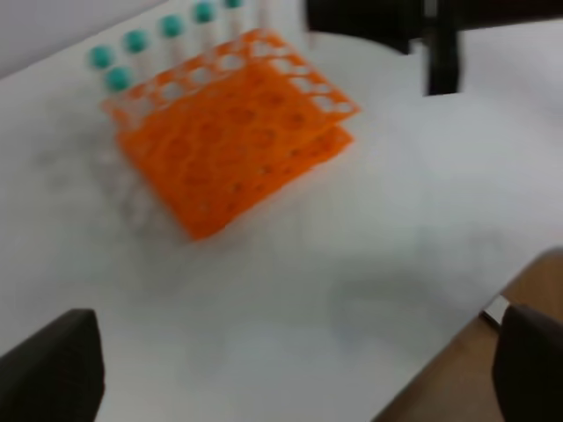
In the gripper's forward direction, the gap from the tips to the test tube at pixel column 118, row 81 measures 41.9 centimetres.
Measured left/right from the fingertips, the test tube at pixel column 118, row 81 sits 16.1 centimetres left.
